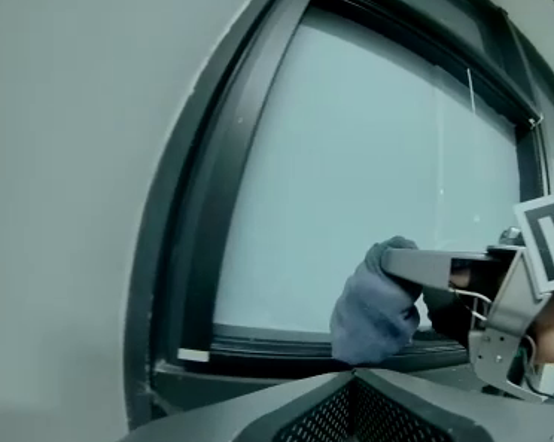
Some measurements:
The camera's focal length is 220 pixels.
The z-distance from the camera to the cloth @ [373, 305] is 183 millimeters.
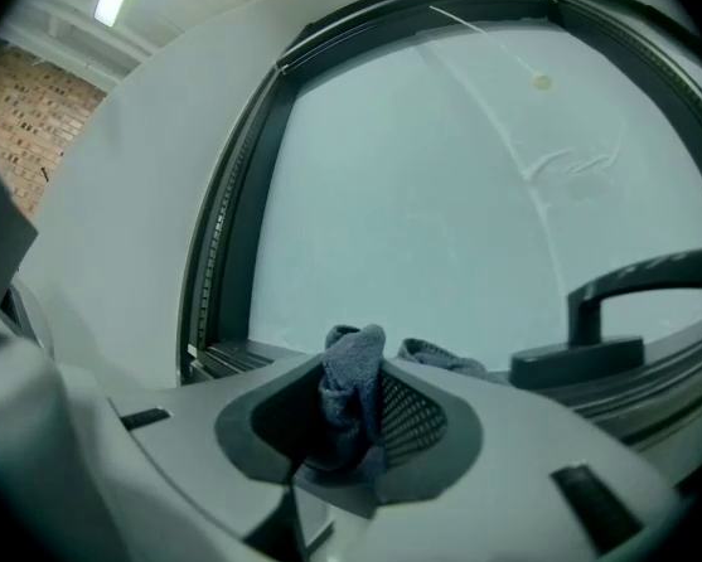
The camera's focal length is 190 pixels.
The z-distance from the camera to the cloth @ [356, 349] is 100 millimeters.
